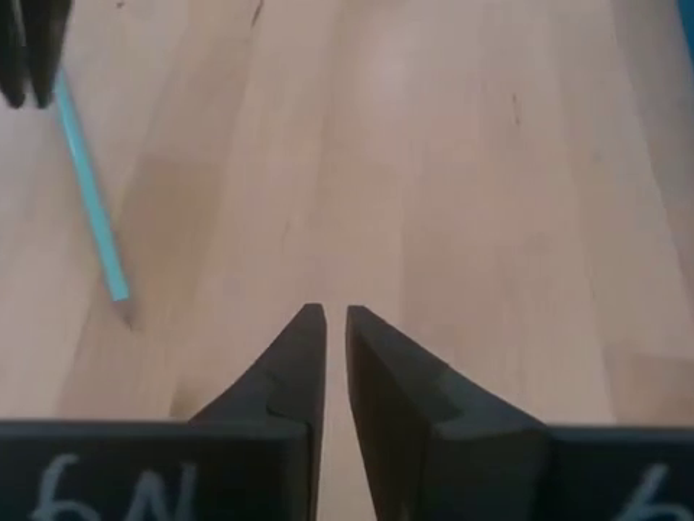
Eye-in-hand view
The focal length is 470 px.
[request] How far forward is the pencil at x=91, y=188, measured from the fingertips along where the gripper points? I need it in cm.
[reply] 13.3 cm
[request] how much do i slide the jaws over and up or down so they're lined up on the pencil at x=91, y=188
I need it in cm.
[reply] Left 11.0 cm, then up 0.6 cm
